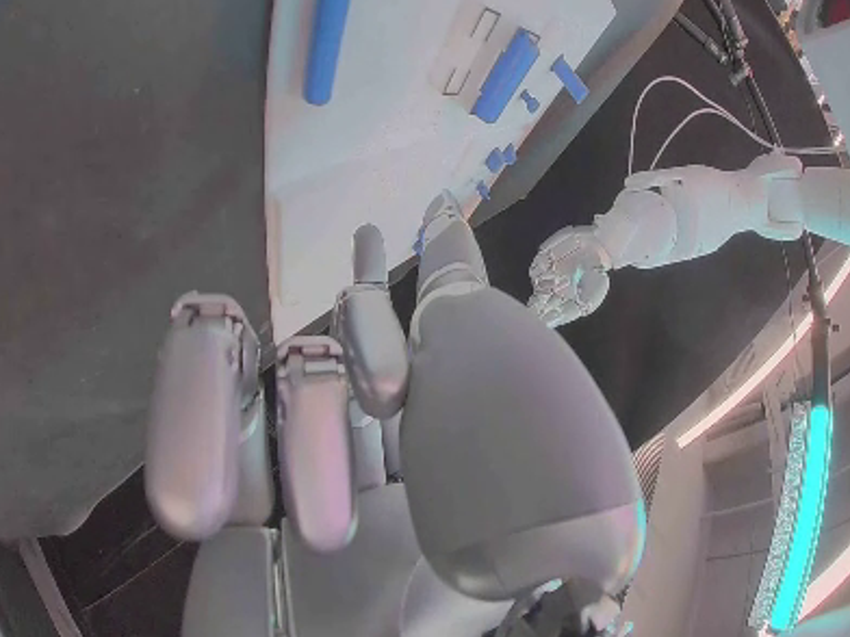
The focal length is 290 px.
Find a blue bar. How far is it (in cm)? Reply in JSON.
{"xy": [517, 59], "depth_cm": 16.8}
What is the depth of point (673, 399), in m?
0.887
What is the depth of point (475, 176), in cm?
38.6
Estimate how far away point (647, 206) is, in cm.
32.3
